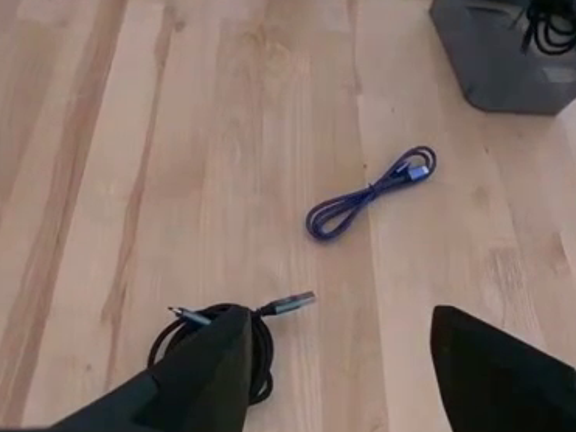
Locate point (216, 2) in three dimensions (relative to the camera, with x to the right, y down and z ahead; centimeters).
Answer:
(-7.4, -21.9, 52.8)

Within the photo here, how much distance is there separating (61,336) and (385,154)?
307 millimetres

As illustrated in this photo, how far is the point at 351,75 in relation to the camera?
0.51 metres

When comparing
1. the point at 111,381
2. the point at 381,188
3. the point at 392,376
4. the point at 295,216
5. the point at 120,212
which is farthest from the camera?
the point at 381,188

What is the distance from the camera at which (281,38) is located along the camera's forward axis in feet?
1.71

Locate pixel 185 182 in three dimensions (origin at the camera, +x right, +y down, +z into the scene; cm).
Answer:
(-8.1, -2.6, 40.3)

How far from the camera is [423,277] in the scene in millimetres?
402

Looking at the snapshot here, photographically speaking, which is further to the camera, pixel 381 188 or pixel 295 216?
pixel 381 188

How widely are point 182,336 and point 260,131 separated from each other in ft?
0.65

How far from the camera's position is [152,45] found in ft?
1.56

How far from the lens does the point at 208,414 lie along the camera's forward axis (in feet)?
0.23

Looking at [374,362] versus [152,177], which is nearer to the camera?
[374,362]

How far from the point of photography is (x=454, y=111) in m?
0.52

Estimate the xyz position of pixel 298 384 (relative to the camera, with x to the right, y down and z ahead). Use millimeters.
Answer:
(7, 113, 334)

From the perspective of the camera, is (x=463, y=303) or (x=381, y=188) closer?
(x=463, y=303)

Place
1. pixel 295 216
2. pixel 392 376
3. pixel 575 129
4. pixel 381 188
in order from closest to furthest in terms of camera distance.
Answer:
pixel 392 376, pixel 295 216, pixel 381 188, pixel 575 129

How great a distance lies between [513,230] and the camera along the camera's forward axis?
44.8 cm

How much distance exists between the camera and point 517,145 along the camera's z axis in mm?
509

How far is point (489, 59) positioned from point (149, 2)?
0.34 meters

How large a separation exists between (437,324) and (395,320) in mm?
281

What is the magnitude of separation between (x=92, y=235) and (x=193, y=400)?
1.060ft

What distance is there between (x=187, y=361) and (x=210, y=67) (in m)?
0.43

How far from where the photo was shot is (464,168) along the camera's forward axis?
0.48m
